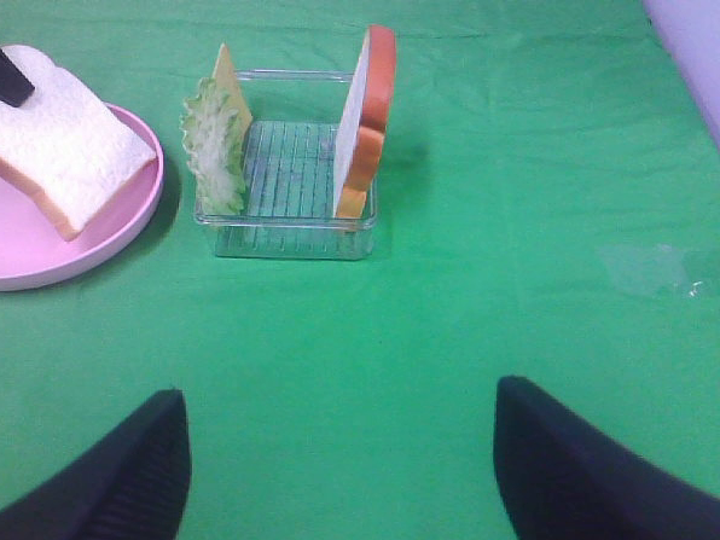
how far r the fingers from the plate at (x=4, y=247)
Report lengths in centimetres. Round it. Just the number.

42

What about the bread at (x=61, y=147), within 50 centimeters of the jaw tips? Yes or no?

Yes

